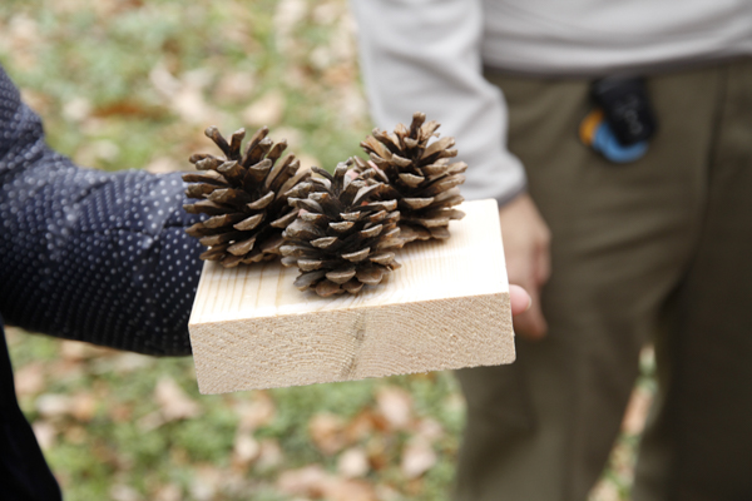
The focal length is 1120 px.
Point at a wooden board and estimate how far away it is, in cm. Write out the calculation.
Position in the image: (361, 323)
Opposite edges: (193, 346), (506, 291)
Apparent size = sqrt((506 - 193)^2 + (346 - 291)^2) = 318 px
Physical size ≈ 14.0 cm
Distance = focal length * physical size / apparent size = 1120 * 14.0 / 318 = 49.3 cm
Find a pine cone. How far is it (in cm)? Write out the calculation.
Position in the image: (242, 197)
Opposite edges: (228, 267), (258, 129)
Apparent size = sqrt((258 - 228)^2 + (267 - 129)^2) = 141 px
Physical size ≈ 6.3 cm
Distance = focal length * physical size / apparent size = 1120 * 6.3 / 141 = 50.0 cm
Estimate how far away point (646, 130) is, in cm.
67.7
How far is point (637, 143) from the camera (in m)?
0.681
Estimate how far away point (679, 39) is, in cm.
65.3
